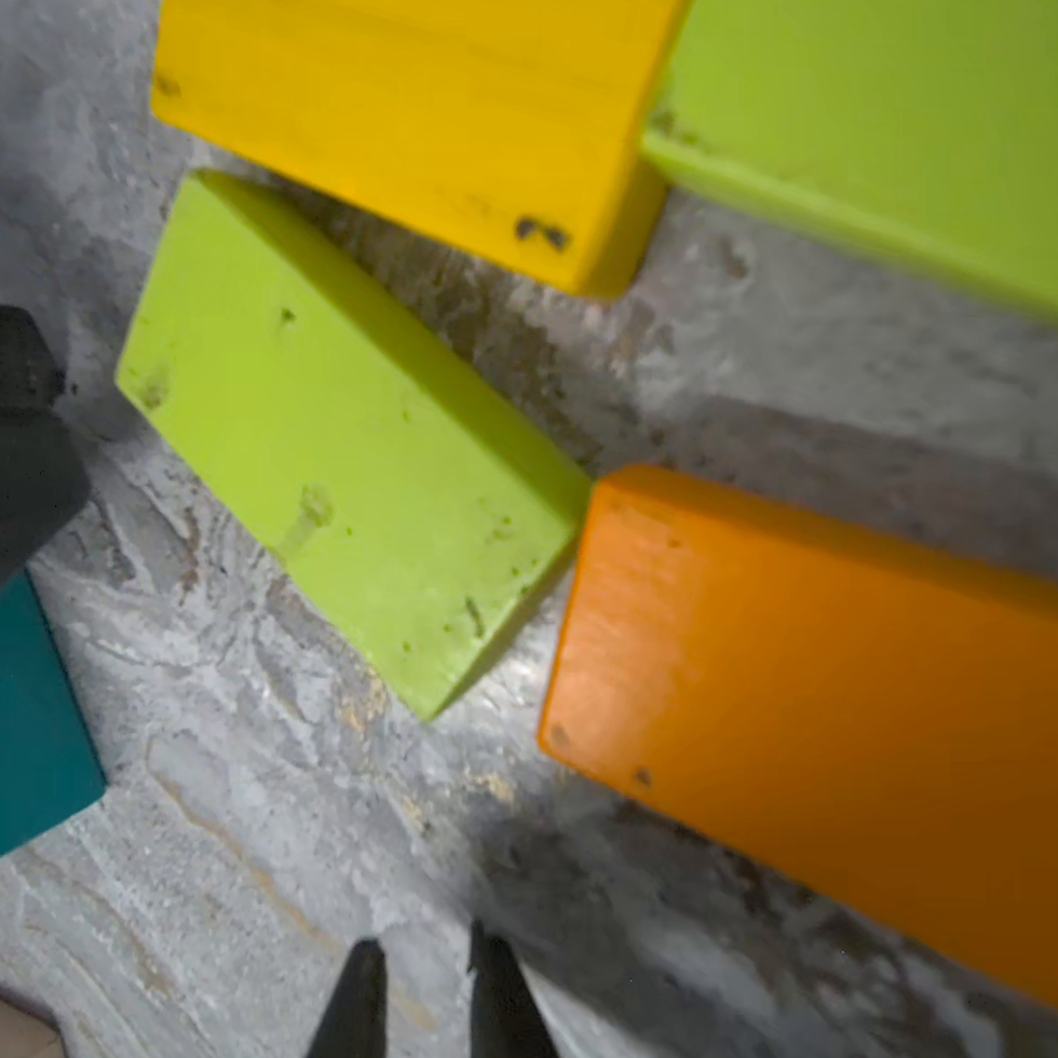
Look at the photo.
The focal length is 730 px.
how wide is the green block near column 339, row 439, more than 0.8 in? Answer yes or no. yes
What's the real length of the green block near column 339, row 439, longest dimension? Around 2.4 in, longest side.
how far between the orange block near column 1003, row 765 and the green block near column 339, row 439 They're about 2.6 in apart.
